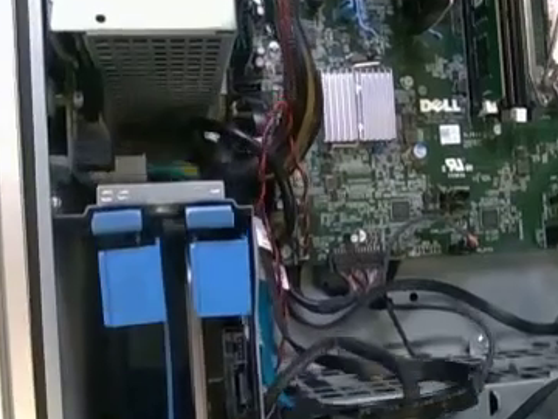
Prompt: Which has the larger depth value, the surface at (x=44, y=183) or the surface at (x=292, y=75)?
Response: the surface at (x=292, y=75)

Prompt: Find the depth of the disk at pixel (x=236, y=385).
Response: 21.5cm

Prompt: Is the surface at (x=64, y=317) at less than 26cm from the camera? Return a boolean.
Response: true

Prompt: distance camera the surface at (x=0, y=124)
Response: 35.9cm

Prompt: Estimate the distance from the camera to the surface at (x=498, y=110).
Response: 37.2cm

Prompt: I'm wondering how far the disk at pixel (x=236, y=385) is from the surface at (x=135, y=263).
Response: 5.6cm

Prompt: Estimate the camera's range to the surface at (x=135, y=263).
Response: 20.8cm

Prompt: Say the depth of the surface at (x=30, y=213).
Response: 19.4cm

